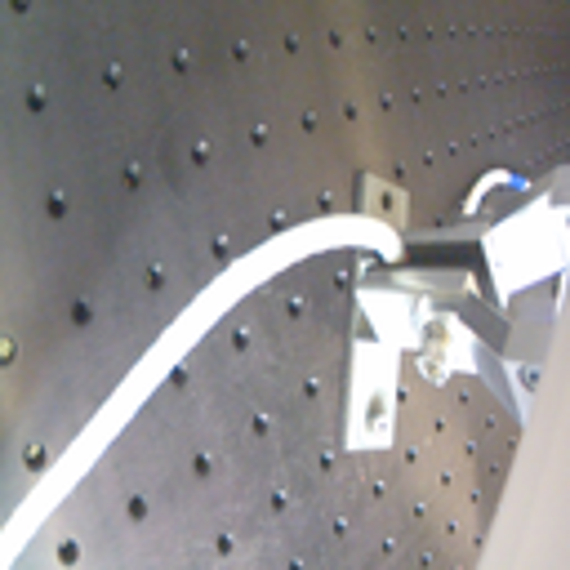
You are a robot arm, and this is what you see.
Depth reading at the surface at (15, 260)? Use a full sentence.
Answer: Along the camera's viewing axis, the surface at (15, 260) is 0.117 meters out.
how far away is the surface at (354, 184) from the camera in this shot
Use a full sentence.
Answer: The camera sees the surface at (354, 184) at a depth of 0.195 meters.
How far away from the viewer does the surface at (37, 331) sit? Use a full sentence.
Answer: The camera's distance to the surface at (37, 331) comes out to 0.121 meters.
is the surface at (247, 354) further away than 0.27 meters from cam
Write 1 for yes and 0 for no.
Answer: 0
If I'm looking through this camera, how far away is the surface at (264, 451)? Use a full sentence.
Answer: As far as I can tell, the surface at (264, 451) is 0.165 meters from the camera.
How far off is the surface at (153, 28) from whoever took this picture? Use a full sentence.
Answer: The depth at the surface at (153, 28) is 0.143 meters.
